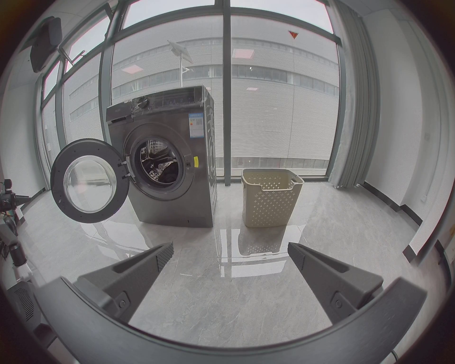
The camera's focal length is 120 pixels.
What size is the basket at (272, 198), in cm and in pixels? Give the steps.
Real size ≈ 42.0 cm
Endpoints: (272, 168), (272, 226)
Size in the image = 226 − 168 = 58 px
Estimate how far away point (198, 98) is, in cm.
45.7
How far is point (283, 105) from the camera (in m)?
1.091
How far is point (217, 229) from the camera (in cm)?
81.3
